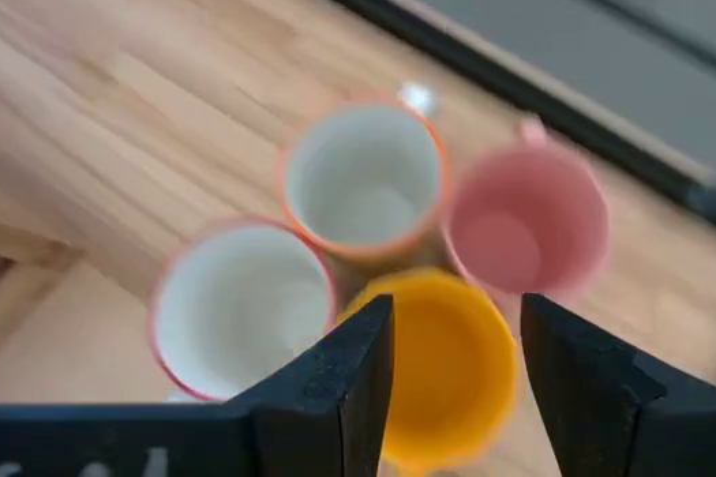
Input: The pink mug near column 524, row 235 or the orange mug near column 434, row 361 — which is the hand nearer to?
Output: The orange mug
